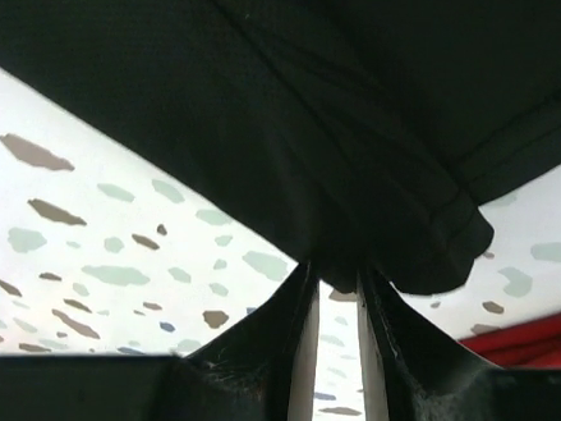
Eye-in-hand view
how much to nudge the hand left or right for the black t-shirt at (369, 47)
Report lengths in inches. right: 0.3
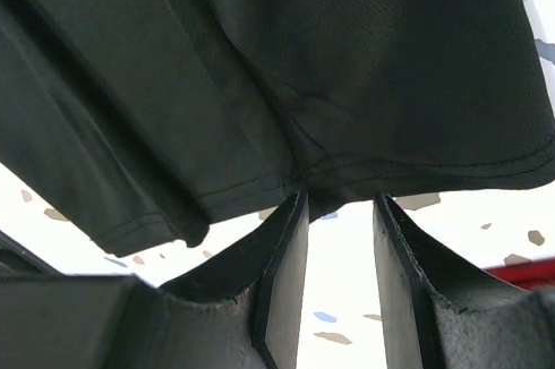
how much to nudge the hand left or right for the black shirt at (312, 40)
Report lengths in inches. left: 0.4
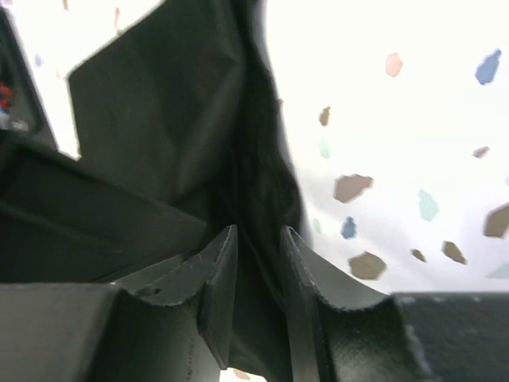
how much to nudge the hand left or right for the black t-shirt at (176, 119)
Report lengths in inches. left: 1.8
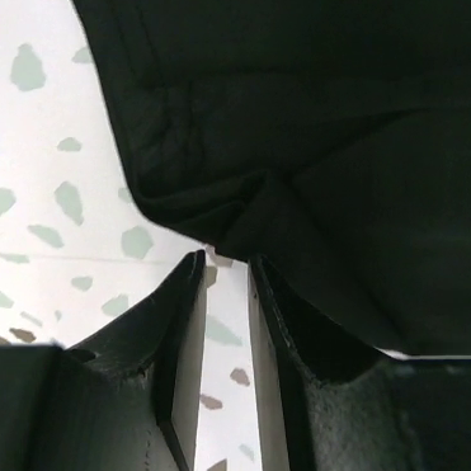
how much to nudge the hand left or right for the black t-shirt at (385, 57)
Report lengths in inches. right: 1.6
